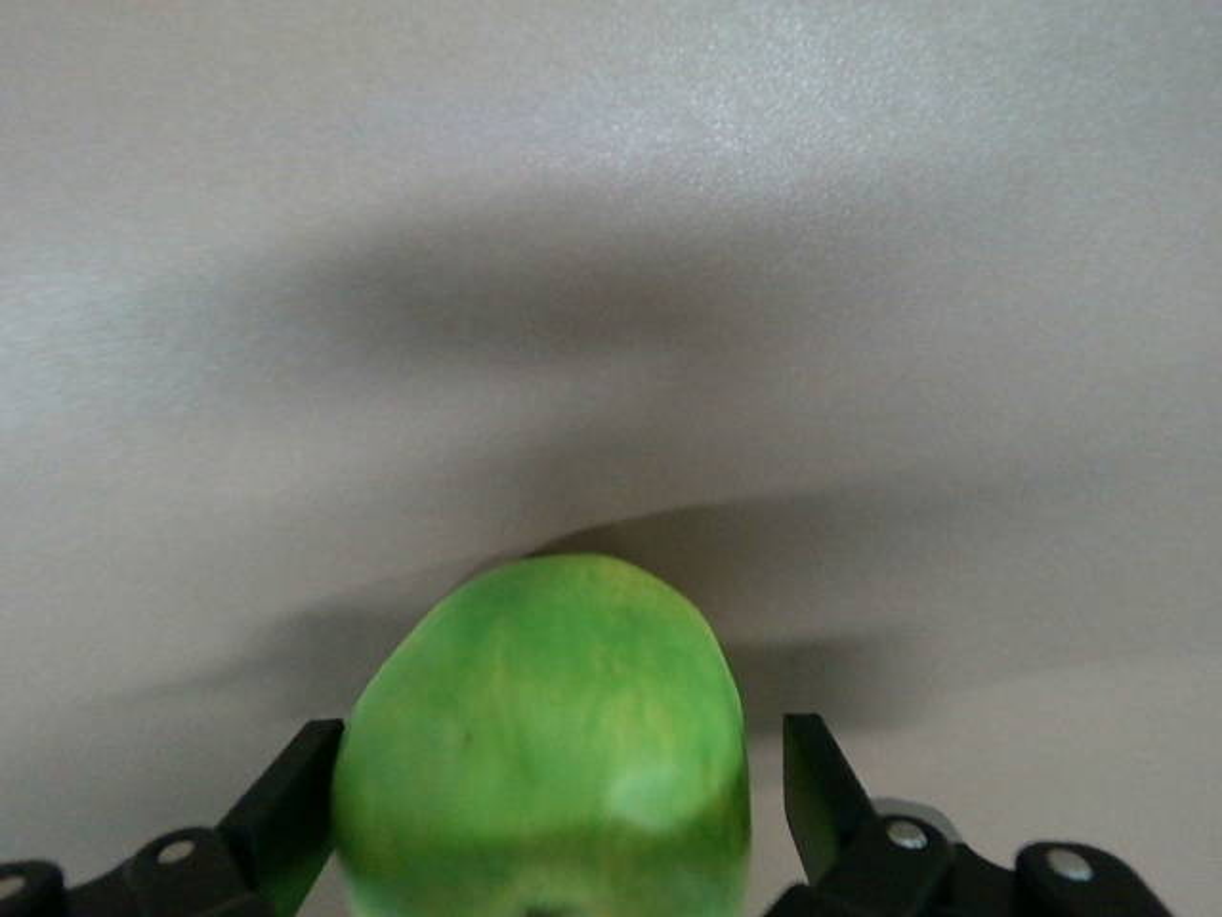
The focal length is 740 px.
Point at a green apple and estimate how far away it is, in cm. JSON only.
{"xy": [541, 763], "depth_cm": 11.7}
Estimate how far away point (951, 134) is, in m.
0.132
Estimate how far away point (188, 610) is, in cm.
17.9
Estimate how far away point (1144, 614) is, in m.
0.162
